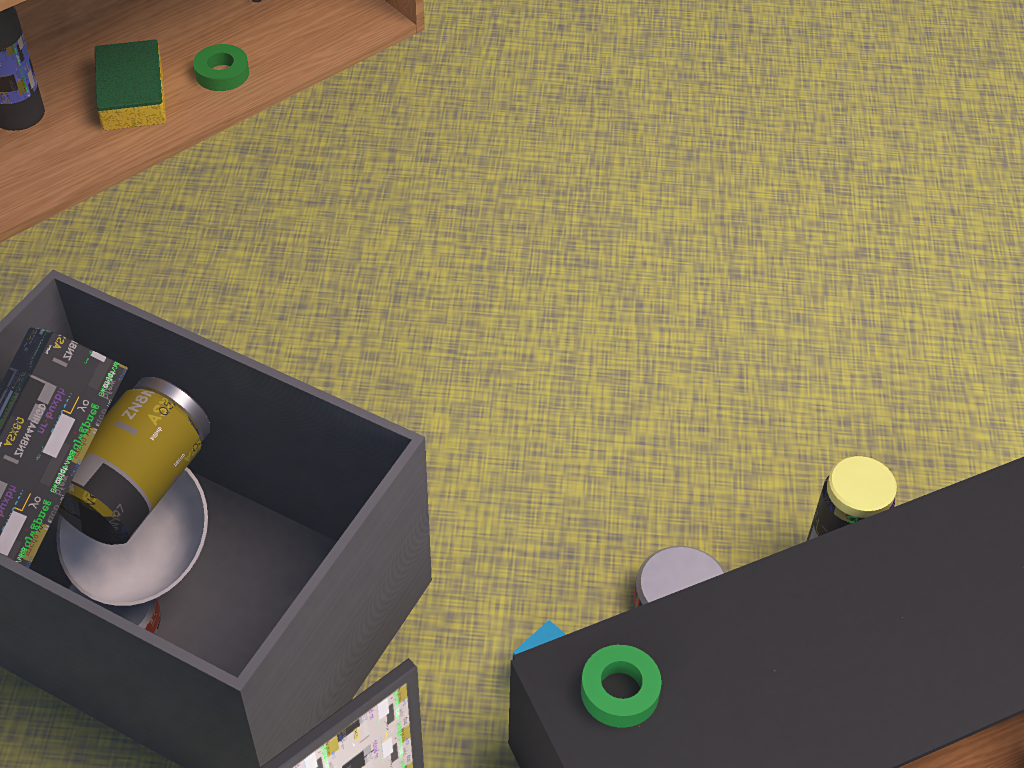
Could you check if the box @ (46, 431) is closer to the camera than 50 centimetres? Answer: No
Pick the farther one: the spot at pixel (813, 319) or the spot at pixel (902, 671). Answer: The spot at pixel (813, 319) sits farther back.
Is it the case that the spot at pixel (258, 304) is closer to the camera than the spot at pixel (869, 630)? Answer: No
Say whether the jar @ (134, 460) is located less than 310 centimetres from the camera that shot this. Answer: Yes
